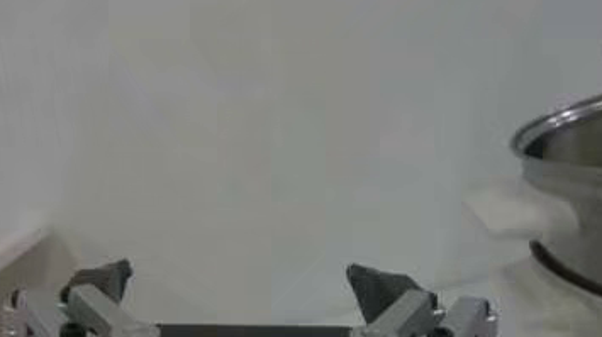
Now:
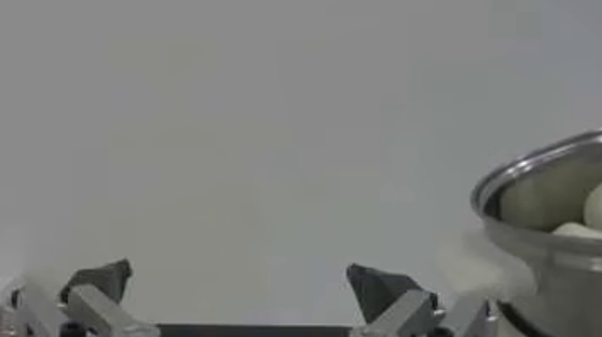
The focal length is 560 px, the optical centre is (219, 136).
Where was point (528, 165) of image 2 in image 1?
[572, 115]
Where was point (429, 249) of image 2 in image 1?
[457, 211]
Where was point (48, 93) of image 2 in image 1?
[74, 43]
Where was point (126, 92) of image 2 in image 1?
[153, 42]
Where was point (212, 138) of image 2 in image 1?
[239, 91]
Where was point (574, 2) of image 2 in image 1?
out of view
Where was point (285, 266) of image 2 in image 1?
[309, 223]
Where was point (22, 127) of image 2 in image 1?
[48, 77]
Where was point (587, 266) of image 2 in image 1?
out of view
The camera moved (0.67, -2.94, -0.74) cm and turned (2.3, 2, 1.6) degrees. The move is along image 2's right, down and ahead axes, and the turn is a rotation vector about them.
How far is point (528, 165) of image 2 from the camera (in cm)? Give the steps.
In image 1: (572, 115)
Lens distortion: small
Corrected for the turn = (572, 115) rotated by (-2.3, -2, -1.6) degrees = (545, 128)
Shift in y = 128 - 165 = -37 px
Pixels from centre = 128 - 136 = -8 px
Depth = (focal length · move down - pixels from centre · move ahead) / shift = (560 · (-2.94) - (-8) · (-0.74)) / (-37) = (-1646.4 - 5.92) / (-37) = -1652.32 / (-37) = 44.7 cm
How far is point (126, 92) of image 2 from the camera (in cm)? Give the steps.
In image 1: (153, 42)
Lens distortion: small
Corrected for the turn = (153, 42) rotated by (-2.3, -2, -1.6) degrees = (131, 67)
Shift in y = 67 - 92 = -25 px
Pixels from centre = 67 - 136 = -69 px
Depth = (focal length · move down - pixels from centre · move ahead) / shift = (560 · (-2.94) - (-69) · (-0.74)) / (-25) = (-1646.4 - 51.06) / (-25) = -1697.46 / (-25) = 67.9 cm
